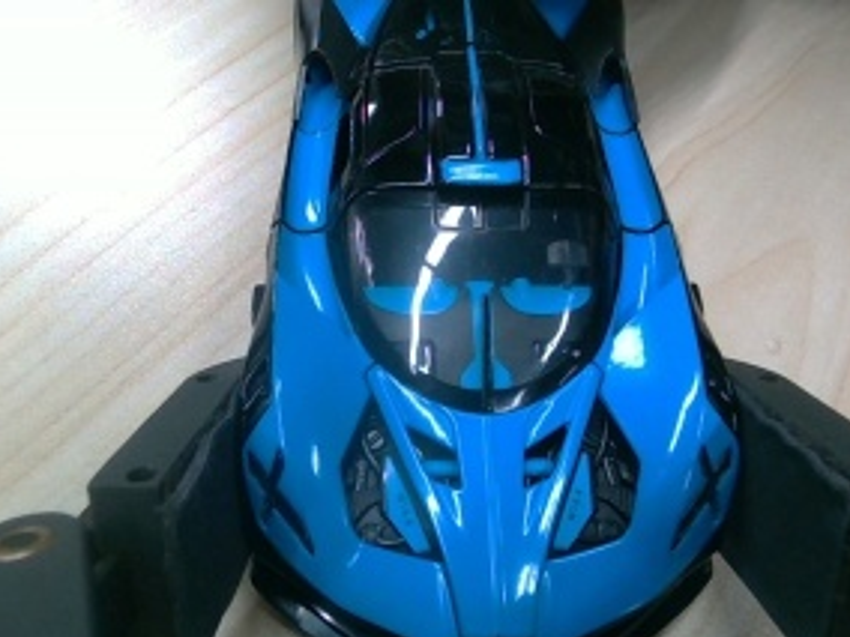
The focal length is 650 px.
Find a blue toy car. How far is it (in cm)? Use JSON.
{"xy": [489, 444], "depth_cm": 7.6}
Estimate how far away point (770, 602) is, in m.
0.075
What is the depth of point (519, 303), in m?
0.081
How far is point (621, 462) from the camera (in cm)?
7.6
